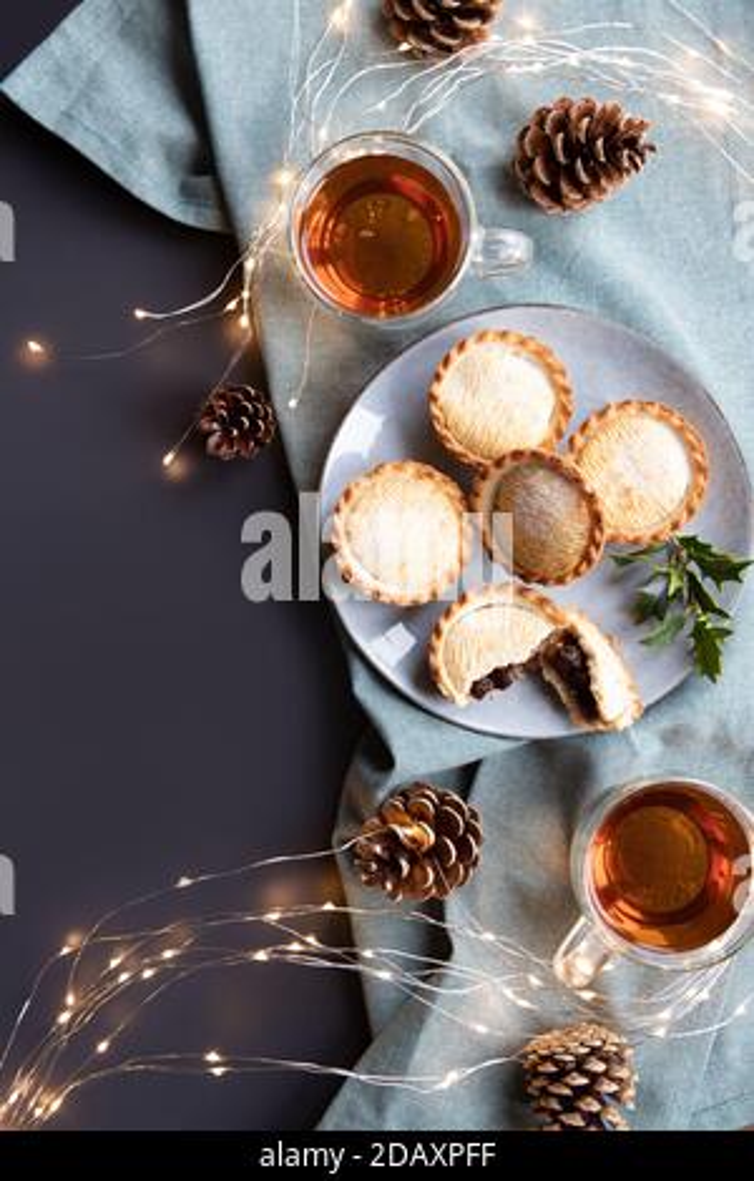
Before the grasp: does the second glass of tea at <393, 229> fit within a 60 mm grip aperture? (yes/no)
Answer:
No
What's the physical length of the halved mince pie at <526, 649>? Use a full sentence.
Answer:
The true length of the halved mince pie at <526, 649>, not its pixel size, is 97 mm.
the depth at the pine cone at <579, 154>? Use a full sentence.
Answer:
Relative to the camera, the pine cone at <579, 154> sits at a depth of 989 mm.
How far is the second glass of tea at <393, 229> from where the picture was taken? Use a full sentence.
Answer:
In this image, the depth of the second glass of tea at <393, 229> is roughly 1014 mm.
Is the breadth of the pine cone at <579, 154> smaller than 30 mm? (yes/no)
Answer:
No
